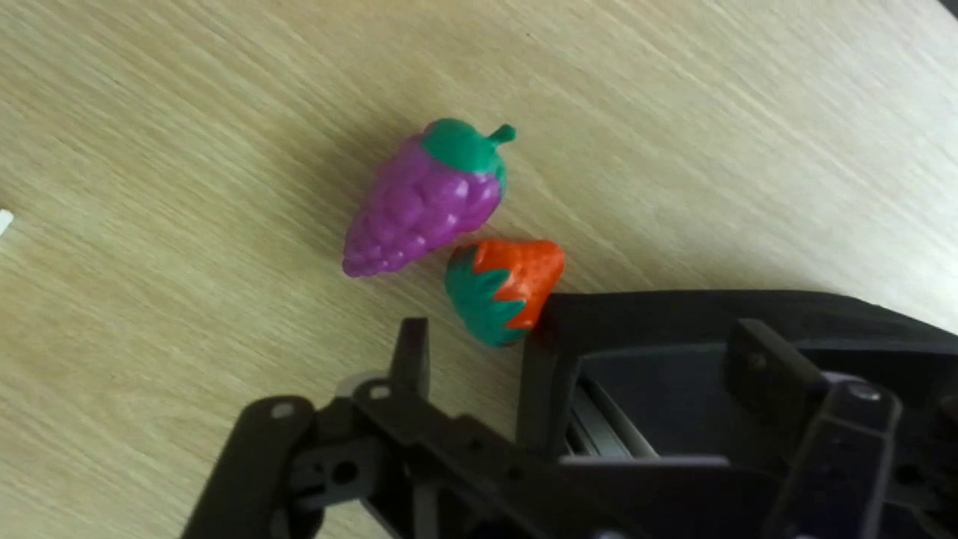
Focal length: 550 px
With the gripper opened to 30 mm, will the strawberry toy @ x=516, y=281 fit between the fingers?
No
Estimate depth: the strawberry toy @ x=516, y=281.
20.4 cm
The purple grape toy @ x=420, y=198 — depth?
19.1 cm
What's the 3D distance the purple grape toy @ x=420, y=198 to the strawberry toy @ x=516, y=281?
4.7 cm
